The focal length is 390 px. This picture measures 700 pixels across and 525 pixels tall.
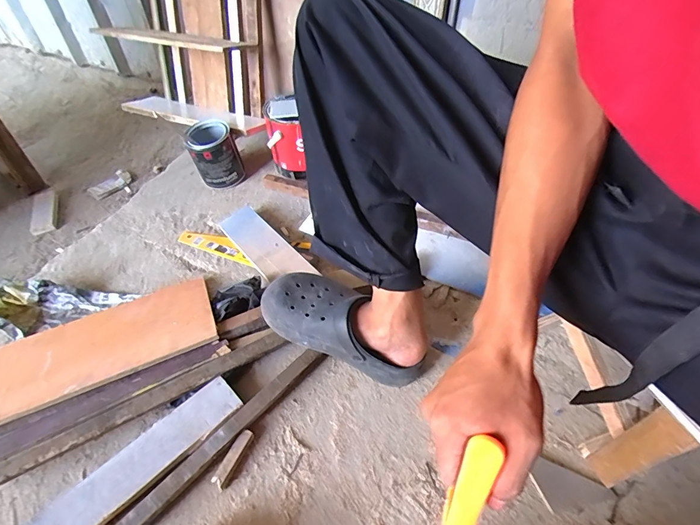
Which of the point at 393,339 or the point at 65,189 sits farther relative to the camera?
the point at 65,189

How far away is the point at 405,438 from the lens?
57.7 centimetres

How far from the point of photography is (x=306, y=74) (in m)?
0.452

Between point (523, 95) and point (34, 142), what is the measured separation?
1.418 m

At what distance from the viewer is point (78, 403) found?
1.948 ft

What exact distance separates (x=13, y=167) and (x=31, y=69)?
95.9 centimetres

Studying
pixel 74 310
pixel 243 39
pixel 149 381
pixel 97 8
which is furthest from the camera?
pixel 97 8

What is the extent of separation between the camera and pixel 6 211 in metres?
0.967

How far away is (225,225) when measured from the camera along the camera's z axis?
2.857 ft

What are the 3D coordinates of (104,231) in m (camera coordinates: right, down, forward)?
(-0.553, -0.070, 0.878)

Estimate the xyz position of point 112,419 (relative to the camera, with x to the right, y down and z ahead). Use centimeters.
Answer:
(-33.5, 22.1, 54.9)

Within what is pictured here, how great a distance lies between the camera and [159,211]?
2.989 ft

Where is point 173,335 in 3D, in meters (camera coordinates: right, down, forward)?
(-0.292, 0.120, 0.645)

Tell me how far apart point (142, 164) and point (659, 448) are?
1.243m

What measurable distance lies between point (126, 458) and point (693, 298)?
0.649 m

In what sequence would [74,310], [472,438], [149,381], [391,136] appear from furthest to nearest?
1. [74,310]
2. [149,381]
3. [391,136]
4. [472,438]

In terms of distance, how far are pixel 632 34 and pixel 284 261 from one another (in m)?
0.618

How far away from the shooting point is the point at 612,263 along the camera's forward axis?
33.8 centimetres

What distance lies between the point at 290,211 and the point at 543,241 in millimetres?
679

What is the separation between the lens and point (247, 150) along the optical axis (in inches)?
42.69

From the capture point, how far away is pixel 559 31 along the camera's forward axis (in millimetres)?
302

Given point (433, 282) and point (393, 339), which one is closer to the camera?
point (393, 339)

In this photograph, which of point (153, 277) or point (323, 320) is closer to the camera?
point (323, 320)
